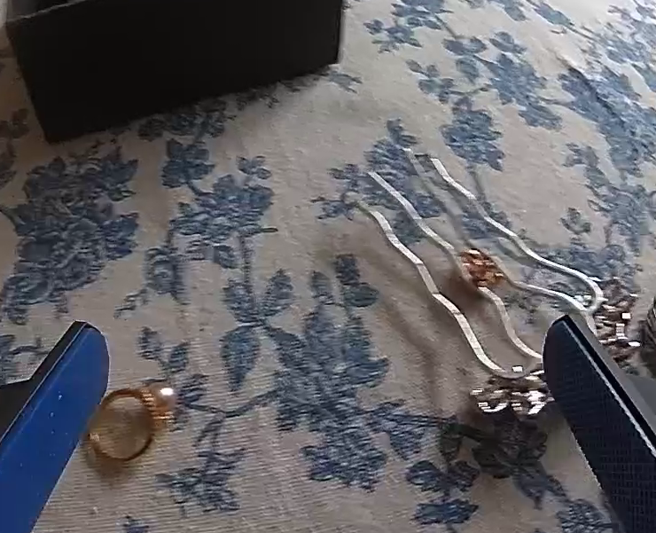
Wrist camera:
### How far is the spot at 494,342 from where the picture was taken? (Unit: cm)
15.3 centimetres.

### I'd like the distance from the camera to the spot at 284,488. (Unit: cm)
12.9 centimetres.

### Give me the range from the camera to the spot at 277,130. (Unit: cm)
19.8 centimetres.

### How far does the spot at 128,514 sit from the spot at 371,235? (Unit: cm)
11.0 centimetres.

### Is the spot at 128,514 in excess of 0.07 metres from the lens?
Yes.

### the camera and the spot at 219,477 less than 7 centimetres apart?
No.

